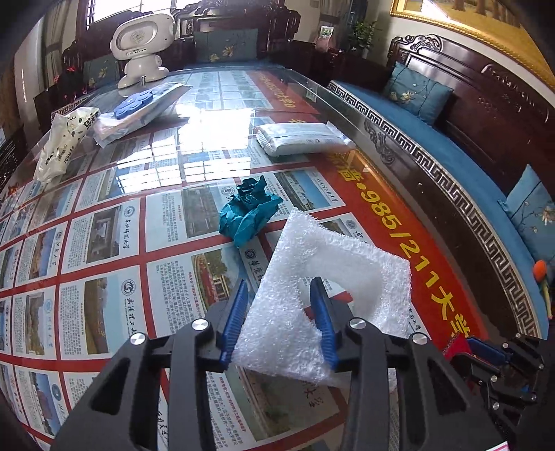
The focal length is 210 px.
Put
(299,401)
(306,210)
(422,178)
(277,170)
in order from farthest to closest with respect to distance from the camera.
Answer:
(422,178)
(277,170)
(306,210)
(299,401)

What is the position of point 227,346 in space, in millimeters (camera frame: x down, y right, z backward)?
(44, -20, -71)

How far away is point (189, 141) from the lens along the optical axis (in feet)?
0.863

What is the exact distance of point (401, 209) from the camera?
235 mm

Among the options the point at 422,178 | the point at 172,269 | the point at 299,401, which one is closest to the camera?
the point at 299,401

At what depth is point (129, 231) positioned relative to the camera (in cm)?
16.1

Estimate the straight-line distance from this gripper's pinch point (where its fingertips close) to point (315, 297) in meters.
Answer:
0.033

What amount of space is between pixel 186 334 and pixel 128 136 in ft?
1.143

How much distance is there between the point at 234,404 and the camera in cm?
9.8

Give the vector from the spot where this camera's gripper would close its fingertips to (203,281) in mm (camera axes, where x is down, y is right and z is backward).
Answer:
(3, -55, -17)

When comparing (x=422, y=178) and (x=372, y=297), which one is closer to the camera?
(x=372, y=297)

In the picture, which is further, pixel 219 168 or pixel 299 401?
pixel 219 168

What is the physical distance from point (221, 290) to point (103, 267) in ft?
0.362

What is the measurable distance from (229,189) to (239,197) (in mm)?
57

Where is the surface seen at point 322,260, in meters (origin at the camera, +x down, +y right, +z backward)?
(0.016, 0.024, -0.113)

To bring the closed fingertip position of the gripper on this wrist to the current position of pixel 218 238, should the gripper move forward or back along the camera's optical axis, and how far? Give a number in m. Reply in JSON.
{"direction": "forward", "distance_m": 0.042}

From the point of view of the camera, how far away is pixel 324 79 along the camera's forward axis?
3.770 ft

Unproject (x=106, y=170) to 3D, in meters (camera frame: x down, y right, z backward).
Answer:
(-0.081, -0.231, -0.209)

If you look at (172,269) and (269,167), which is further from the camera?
(269,167)

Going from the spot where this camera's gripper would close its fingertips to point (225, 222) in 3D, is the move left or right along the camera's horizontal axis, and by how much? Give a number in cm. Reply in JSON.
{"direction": "left", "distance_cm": 3.9}

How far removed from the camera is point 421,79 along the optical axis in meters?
0.853

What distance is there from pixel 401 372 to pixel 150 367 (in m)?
0.095

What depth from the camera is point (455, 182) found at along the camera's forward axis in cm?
53.0

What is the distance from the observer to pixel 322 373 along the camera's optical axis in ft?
0.253

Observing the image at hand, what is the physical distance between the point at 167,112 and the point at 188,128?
0.371 ft

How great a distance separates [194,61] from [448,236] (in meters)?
1.863

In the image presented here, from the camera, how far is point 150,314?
124 mm
